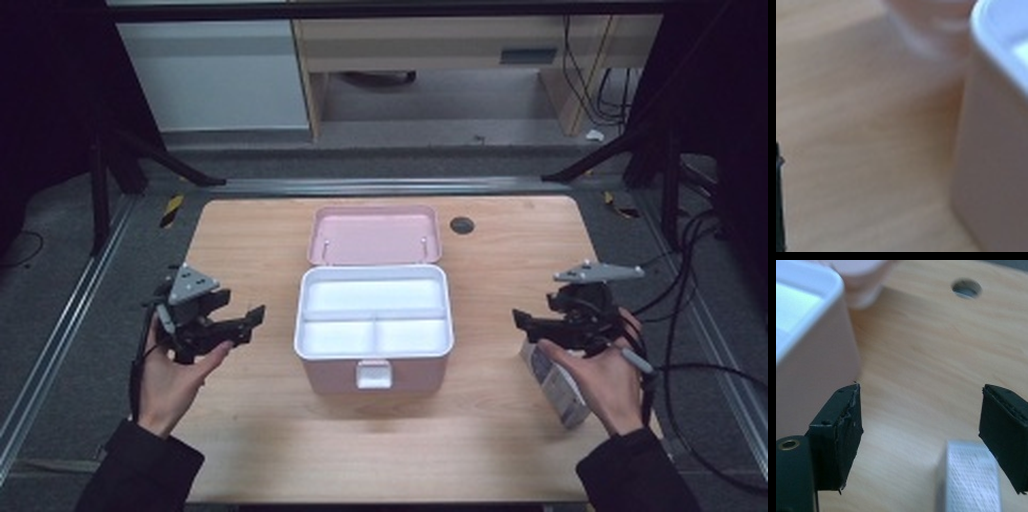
**How much distance separates the camera from the box wall @ (1002, 173)? Round it. Say it as you would aloud.**
nine inches

**The box wall @ (1002, 173) from the spot at (861, 212), distance? Round it. Say it as you would aloud.**
four inches

**So how far away from us is the spot at (818, 164) in this picture? Round it. Say it as you would aloud.**
twelve inches

**Tell me the distance between the spot at (1006, 187) and the spot at (870, 175). Round it. Say it as you would aloud.**
four inches

**Report the depth value at the spot at (870, 175). Round it. Say it as you would aloud.**
twelve inches

**Checking: how far is the spot at (883, 221) from my camera right now? Round it. Say it as you would aloud.**
eleven inches

**Which sits closer to the camera, the spot at (956, 234) or the spot at (1006, 187), in this frame?**
the spot at (1006, 187)

